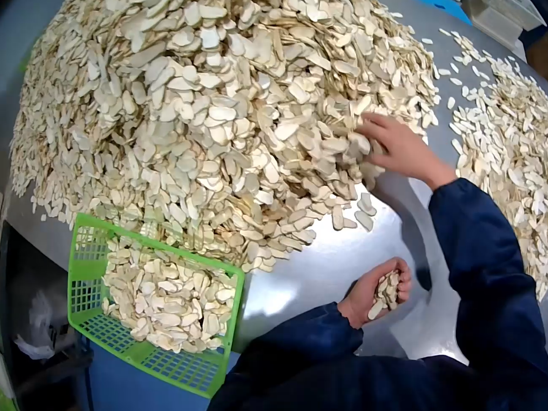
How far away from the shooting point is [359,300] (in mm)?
361

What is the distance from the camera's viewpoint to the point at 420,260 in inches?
16.06

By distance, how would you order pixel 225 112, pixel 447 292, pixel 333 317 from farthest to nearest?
pixel 447 292 → pixel 333 317 → pixel 225 112

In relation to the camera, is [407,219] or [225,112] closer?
[225,112]

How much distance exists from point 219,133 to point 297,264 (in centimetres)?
25.3

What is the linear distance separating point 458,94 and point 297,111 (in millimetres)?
444

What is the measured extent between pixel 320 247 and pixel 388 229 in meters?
0.127

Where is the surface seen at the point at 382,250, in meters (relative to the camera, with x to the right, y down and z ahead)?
(0.188, 0.078, 0.421)

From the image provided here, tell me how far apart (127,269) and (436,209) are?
53.9 cm

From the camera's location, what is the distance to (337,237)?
0.434 metres

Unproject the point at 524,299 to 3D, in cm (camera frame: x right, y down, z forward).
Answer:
(30.0, 10.8, 19.0)

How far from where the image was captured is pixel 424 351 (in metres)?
0.377

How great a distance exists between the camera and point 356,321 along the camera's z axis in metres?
0.362

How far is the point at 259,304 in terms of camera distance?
16.89 inches

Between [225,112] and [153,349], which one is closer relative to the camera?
[225,112]

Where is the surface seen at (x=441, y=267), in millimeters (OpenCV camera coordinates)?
(309, 111, 402)

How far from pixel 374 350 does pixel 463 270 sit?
22.1 centimetres

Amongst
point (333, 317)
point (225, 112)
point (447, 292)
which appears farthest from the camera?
point (447, 292)

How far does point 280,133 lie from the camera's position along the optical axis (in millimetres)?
375

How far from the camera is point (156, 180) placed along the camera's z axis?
38.3 centimetres

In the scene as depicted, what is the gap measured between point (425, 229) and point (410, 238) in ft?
0.123

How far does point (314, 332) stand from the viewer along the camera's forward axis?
343 mm

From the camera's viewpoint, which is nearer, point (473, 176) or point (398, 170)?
point (398, 170)
